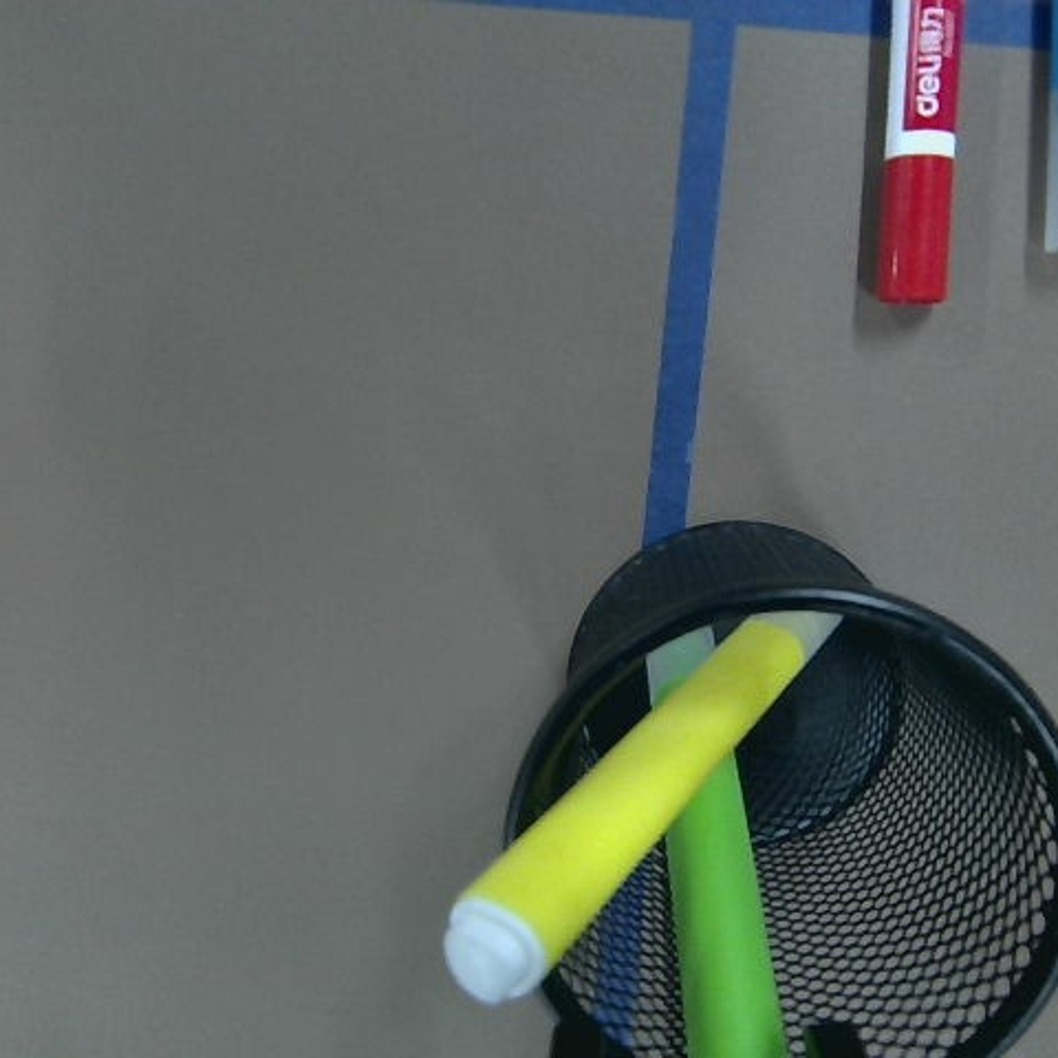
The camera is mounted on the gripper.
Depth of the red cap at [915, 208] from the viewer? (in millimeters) 225 mm.
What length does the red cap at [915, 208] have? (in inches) 1.2 in.
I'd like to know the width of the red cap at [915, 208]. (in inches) 0.6 in.
